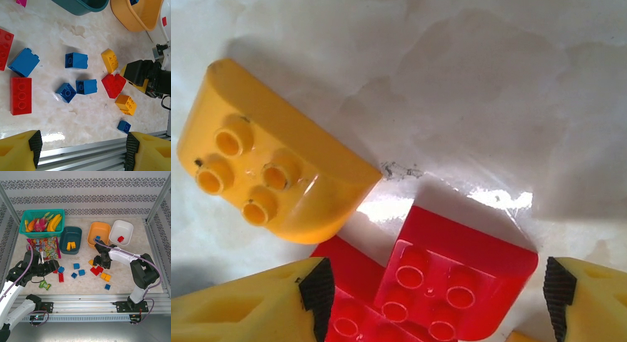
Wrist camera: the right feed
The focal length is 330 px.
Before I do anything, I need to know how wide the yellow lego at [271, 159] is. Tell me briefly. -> Best guess: 1.4 inches.
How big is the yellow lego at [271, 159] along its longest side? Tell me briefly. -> around 2.3 inches
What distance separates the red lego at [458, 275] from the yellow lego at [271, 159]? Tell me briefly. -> They're about 2.6 inches apart.
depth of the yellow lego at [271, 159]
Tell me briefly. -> About 3.7 inches.
